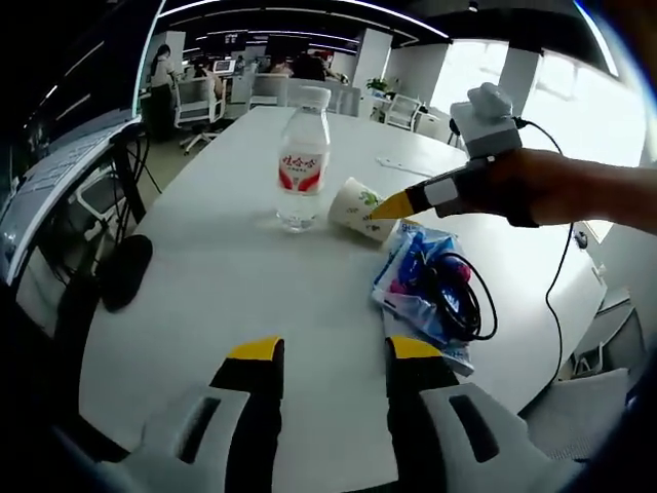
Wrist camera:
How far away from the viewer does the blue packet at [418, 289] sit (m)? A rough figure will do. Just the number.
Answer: 0.21
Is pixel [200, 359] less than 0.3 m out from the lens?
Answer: yes
